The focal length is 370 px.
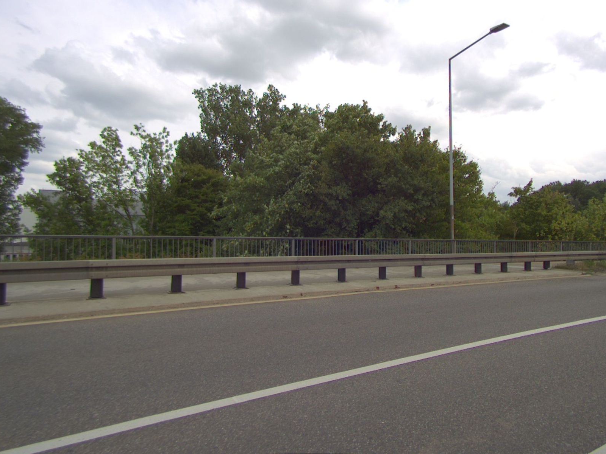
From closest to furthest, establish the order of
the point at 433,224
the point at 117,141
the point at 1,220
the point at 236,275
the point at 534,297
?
the point at 534,297 < the point at 236,275 < the point at 433,224 < the point at 117,141 < the point at 1,220

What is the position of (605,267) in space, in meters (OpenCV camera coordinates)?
(11.57, 1.49, 13.94)

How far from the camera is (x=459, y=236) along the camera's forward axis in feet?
56.8

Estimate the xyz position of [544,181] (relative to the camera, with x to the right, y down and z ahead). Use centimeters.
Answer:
(1776, -324, 2695)

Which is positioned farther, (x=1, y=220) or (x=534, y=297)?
(x=1, y=220)

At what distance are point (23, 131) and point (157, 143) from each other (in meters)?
62.2

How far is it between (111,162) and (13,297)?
32225 mm

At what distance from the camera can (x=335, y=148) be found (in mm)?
17590

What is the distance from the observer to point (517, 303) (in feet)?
23.8

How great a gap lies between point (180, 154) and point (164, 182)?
28.1 ft

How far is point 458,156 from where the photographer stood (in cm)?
2069

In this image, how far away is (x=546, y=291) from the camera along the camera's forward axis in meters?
8.52

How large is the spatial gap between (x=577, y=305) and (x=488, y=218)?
2011 cm

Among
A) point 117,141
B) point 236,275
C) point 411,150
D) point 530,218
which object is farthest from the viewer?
point 117,141

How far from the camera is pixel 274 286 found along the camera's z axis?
313 inches

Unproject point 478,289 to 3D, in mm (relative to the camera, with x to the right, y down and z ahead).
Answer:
(4211, 1439, 8804)

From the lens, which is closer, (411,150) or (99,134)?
(411,150)

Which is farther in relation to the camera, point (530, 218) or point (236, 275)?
point (530, 218)

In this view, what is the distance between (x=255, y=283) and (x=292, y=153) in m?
11.3

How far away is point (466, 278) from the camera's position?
408 inches

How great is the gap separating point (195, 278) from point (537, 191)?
26.6m

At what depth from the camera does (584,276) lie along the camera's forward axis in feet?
38.5

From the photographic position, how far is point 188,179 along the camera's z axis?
125 ft
